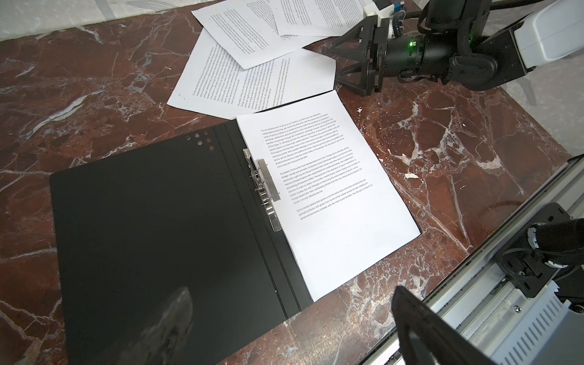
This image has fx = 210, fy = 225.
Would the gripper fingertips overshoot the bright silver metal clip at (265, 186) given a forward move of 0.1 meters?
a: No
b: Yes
a
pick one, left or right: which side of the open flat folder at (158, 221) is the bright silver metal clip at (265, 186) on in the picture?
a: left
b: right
b
